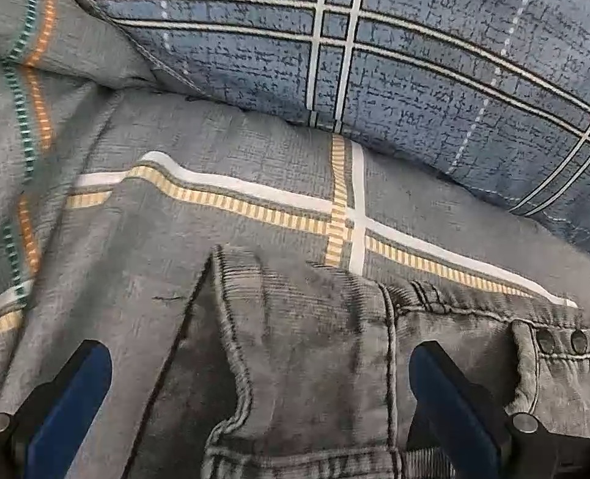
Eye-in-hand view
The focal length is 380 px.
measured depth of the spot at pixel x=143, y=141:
23.5 centimeters.
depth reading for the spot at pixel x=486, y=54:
19.6 centimeters.
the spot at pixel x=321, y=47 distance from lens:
21.5 centimeters.
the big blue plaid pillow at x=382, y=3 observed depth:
18.6 centimeters.
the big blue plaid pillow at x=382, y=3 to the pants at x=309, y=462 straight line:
24.3 centimeters.
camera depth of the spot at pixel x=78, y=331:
17.1 centimeters.
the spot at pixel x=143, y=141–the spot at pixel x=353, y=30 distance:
15.5 centimeters.
